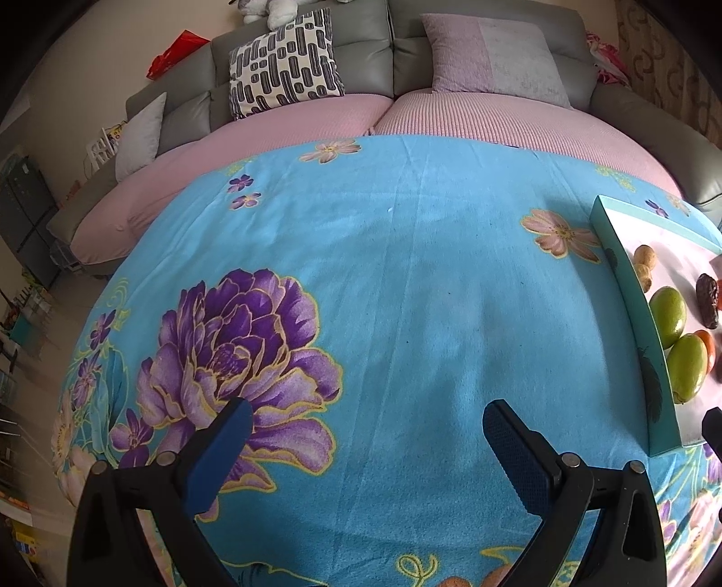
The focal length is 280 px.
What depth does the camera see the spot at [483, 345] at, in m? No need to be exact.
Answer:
I'd say 0.15 m.
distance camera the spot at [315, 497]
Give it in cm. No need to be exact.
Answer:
Its depth is about 12 cm.
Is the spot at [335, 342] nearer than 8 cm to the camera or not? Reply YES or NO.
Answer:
NO.
